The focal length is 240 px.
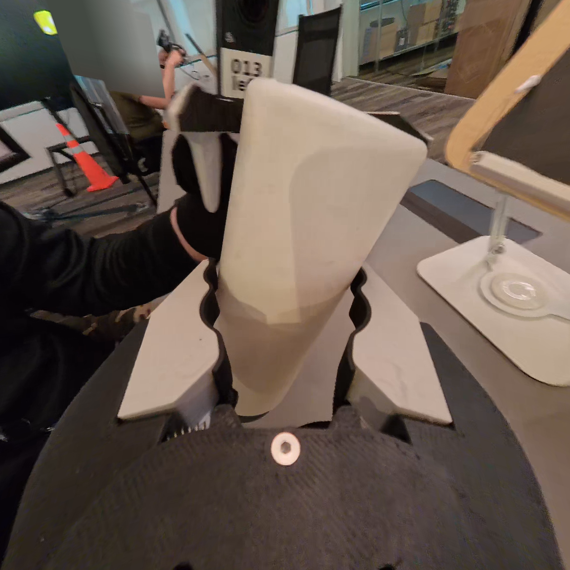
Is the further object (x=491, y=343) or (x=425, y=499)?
(x=491, y=343)

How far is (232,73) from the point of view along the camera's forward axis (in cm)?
18.9

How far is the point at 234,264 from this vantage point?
0.100m

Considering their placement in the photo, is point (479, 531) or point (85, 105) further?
point (85, 105)

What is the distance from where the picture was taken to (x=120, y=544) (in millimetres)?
38

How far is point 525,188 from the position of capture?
0.237 meters

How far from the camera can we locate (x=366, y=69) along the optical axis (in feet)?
14.263

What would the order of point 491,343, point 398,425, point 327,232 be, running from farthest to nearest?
point 491,343, point 327,232, point 398,425

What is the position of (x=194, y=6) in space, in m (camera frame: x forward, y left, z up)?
(3.489, 1.319, 4.065)

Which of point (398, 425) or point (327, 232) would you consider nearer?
point (398, 425)

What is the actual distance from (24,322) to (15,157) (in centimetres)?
52.2

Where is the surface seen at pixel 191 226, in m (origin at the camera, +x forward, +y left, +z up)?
(0.247, 0.097, 0.061)

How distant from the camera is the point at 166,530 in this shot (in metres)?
0.039

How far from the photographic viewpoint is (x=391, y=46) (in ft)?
13.029

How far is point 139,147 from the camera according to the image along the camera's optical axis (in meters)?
1.889

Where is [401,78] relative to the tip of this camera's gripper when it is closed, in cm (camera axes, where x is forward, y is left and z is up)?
(340.6, -172.9, 305.8)

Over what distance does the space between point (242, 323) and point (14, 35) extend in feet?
13.353

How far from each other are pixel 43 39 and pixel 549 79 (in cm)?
398.2

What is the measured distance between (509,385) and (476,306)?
0.354 feet

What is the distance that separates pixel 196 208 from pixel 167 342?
18.4 cm

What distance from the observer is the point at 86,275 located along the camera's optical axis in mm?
349

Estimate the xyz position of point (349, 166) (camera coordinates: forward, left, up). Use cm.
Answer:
(7.1, -1.9, 3.5)

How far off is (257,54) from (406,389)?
24.4cm

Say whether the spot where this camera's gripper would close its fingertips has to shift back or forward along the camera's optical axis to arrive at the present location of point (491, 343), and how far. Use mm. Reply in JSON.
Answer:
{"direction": "forward", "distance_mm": 156}

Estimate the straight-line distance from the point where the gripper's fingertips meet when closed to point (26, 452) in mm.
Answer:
354

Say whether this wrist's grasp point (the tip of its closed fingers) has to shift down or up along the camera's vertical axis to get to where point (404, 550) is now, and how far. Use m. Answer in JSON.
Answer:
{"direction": "down", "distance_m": 0.057}

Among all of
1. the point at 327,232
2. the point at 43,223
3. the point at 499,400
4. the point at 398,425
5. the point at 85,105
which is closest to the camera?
the point at 398,425
